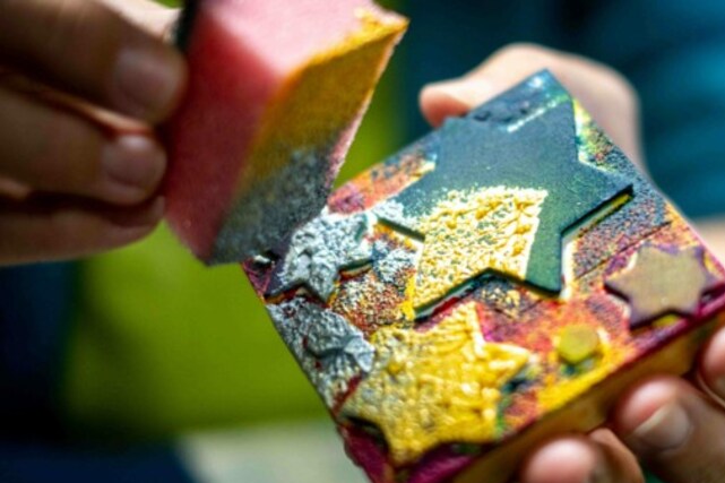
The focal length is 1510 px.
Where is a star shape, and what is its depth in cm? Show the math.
Position in the image: (514, 167)
Opposite edges: (378, 208), (629, 186)
Apparent size = sqrt((629 - 378)^2 + (208 - 186)^2) = 252 px
Actual size: about 4.8 cm
Distance = focal length * actual size / apparent size = 1510 * 4.8 / 252 = 28.8 cm
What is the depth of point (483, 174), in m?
0.29
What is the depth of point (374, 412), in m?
0.26
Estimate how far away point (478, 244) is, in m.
0.28
